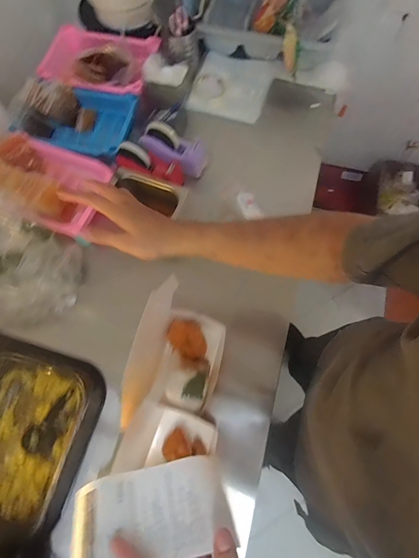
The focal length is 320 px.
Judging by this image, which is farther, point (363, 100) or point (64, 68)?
point (363, 100)

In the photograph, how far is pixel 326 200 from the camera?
1.704 m

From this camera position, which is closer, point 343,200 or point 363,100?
point 363,100

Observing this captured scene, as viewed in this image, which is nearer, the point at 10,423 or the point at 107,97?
the point at 10,423

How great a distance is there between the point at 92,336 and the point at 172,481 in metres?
0.479

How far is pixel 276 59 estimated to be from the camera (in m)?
0.877

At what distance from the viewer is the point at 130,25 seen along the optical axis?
95.9cm

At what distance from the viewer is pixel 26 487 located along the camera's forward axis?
586 millimetres

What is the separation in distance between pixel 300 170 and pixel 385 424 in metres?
0.658

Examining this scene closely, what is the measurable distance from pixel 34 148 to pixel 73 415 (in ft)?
2.048

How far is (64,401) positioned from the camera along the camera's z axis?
0.653m

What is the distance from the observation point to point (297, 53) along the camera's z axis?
2.780ft

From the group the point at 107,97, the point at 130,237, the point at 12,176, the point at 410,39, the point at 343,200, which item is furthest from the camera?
the point at 343,200

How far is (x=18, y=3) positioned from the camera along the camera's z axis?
0.792m

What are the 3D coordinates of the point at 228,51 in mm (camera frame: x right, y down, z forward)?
(55, -645, 919)

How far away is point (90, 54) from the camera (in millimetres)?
852

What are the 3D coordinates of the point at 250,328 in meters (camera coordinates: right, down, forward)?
(0.123, 0.150, 0.979)

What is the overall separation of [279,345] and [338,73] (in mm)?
794

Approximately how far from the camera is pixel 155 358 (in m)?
0.645

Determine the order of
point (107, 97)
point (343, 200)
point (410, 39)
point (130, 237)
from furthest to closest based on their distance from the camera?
point (343, 200) → point (410, 39) → point (107, 97) → point (130, 237)

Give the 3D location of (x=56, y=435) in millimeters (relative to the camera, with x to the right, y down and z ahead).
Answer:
(-292, 300, 620)

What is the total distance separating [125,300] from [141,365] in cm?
19.2

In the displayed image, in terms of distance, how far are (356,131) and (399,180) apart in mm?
276
